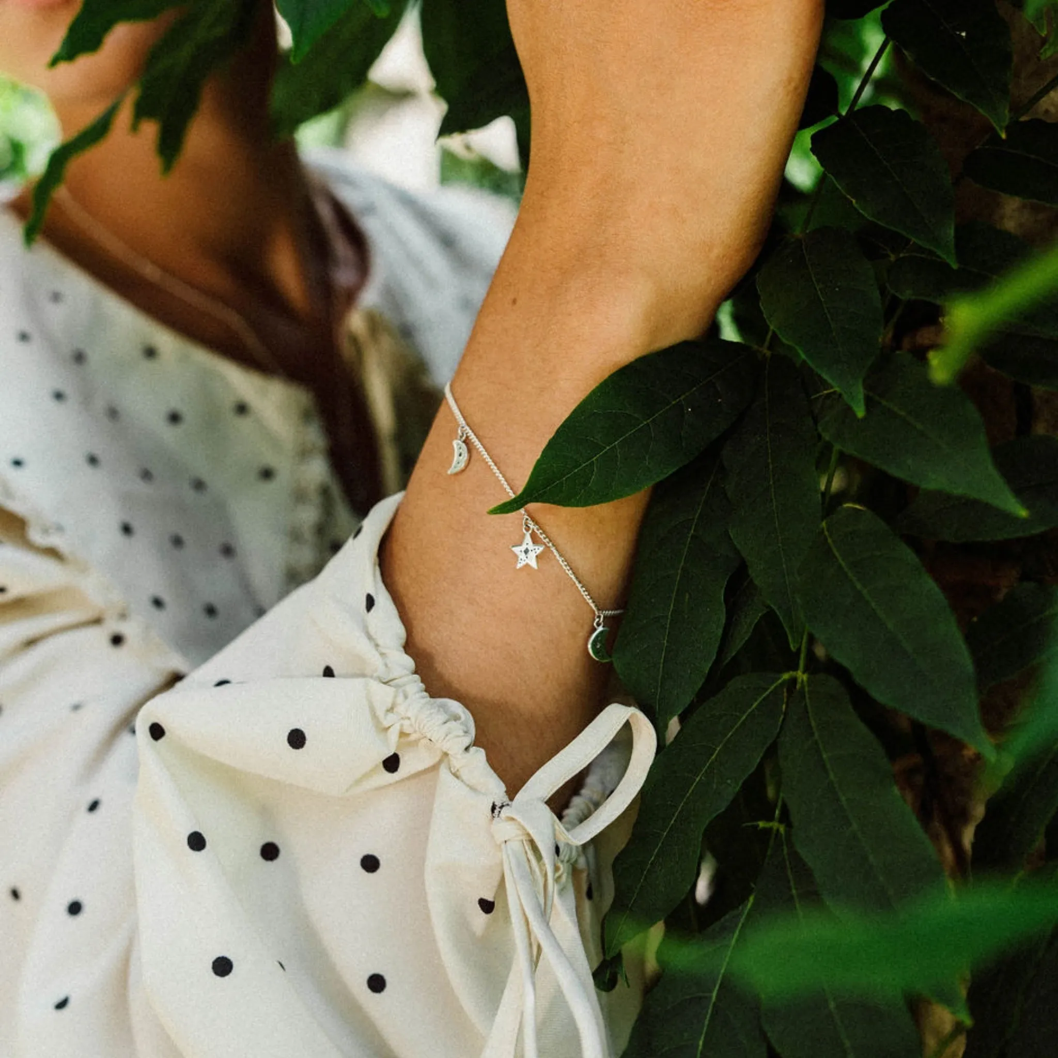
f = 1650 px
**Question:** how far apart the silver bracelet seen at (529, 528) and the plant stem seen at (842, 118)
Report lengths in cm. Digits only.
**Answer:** 12.2

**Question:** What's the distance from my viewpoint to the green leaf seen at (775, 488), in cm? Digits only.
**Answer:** 36.3

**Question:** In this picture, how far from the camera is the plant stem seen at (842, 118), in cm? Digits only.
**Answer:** 37.4

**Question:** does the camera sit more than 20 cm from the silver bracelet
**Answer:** Yep

